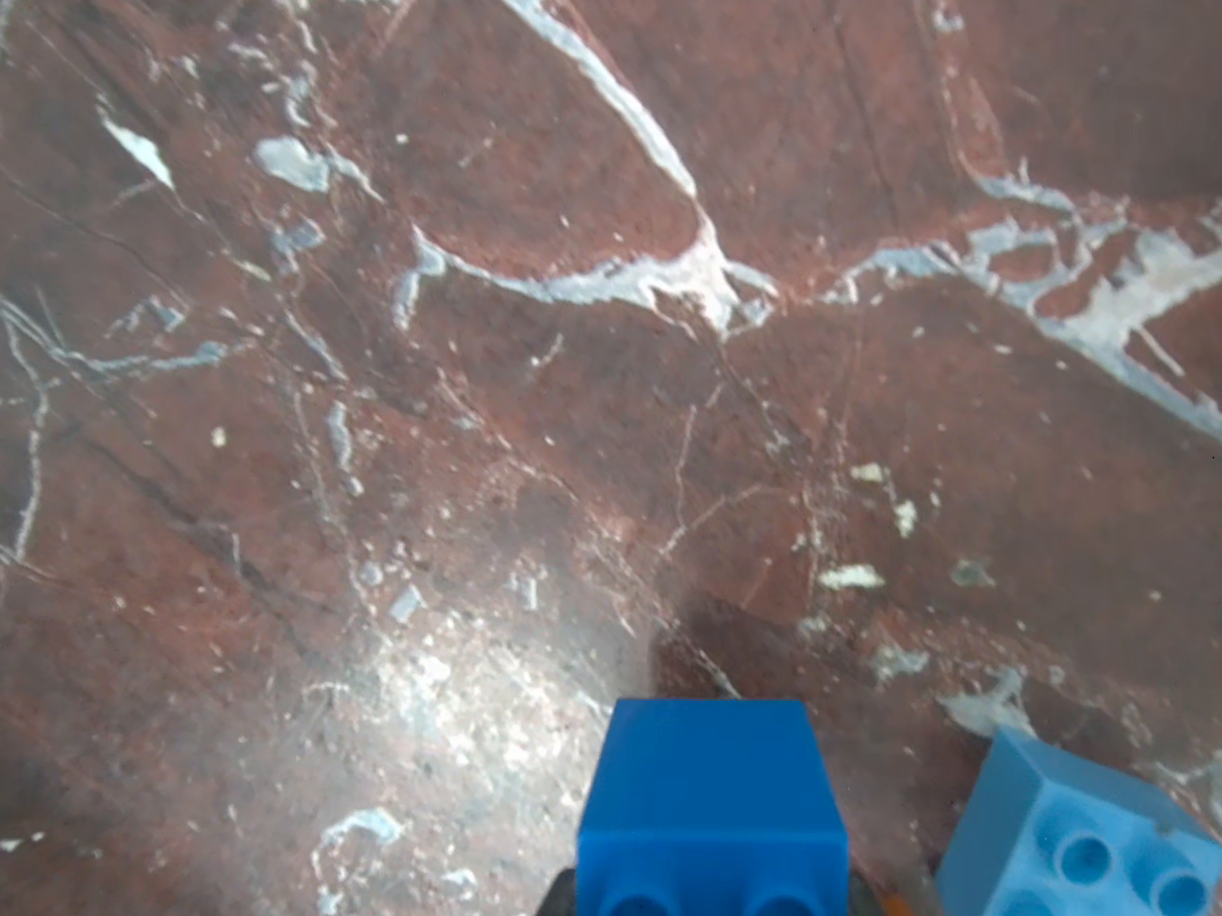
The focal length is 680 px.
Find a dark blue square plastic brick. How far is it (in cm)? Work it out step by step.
Location: (710, 825)
Edge pixels: (577, 899), (846, 901)
Size in the image = sqrt((846 - 577)**2 + (901 - 899)**2) = 269 px
Actual size ~ 3.1 cm
Distance = focal length * actual size / size in the image = 680 * 3.1 / 269 = 7.8 cm
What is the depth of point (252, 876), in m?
0.137
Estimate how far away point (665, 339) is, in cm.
11.9
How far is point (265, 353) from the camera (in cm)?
12.3
